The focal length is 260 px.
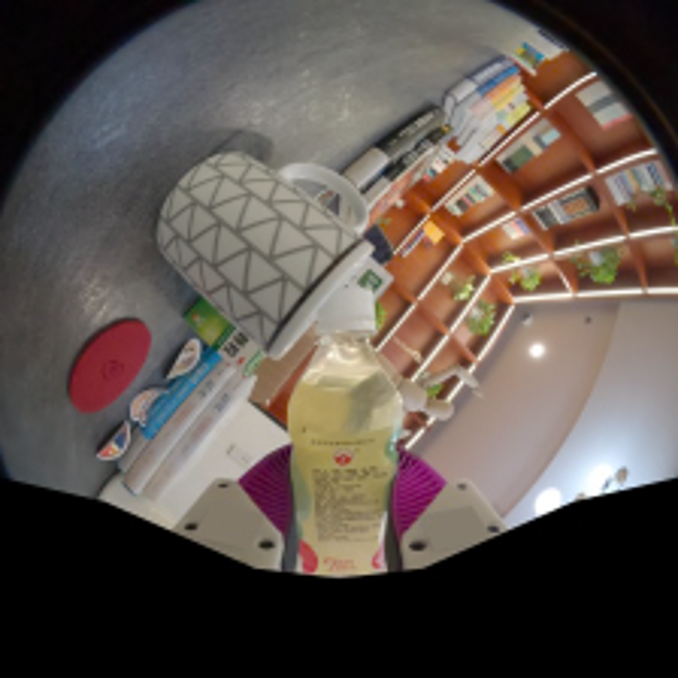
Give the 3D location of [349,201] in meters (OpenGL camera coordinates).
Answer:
(0.006, 0.090, -0.158)

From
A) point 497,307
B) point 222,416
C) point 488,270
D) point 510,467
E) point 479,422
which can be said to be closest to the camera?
point 222,416

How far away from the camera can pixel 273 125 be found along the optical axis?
113 mm

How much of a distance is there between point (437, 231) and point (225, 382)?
98.08 inches

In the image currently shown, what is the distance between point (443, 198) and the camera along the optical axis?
2166 mm

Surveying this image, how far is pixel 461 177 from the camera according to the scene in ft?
5.903

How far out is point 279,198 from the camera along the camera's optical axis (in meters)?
0.099

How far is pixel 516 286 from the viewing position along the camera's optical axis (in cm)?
239.1

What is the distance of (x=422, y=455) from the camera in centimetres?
230.6

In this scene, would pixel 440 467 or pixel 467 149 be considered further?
pixel 440 467

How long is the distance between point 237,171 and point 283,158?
0.247ft

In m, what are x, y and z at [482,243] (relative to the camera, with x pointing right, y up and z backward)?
(1.472, 0.973, -2.332)

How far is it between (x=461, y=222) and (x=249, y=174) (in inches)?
109.55

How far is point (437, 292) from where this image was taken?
242.8 centimetres

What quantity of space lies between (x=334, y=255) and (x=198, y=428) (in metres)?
0.279

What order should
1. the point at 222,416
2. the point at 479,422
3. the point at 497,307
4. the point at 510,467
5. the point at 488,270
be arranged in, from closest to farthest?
the point at 222,416
the point at 510,467
the point at 479,422
the point at 488,270
the point at 497,307

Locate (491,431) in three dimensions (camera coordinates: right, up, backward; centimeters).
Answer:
(123.9, -76.9, -181.0)

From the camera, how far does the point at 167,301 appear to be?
165mm

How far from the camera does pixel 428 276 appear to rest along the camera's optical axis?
2447mm

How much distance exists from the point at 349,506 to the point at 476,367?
259.3 cm

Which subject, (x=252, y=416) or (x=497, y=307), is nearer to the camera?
(x=252, y=416)

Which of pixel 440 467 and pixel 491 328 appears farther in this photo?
pixel 491 328

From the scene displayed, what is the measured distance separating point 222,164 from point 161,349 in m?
0.179
